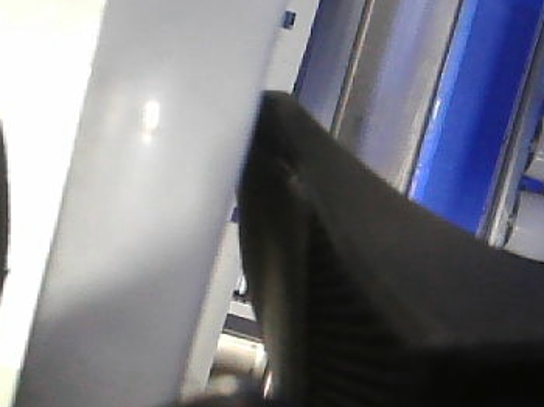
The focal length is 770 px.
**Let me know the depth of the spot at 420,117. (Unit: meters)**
0.292 m

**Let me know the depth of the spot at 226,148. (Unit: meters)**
0.094 m

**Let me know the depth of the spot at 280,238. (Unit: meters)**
0.101 m

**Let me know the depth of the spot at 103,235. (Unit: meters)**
0.091 m

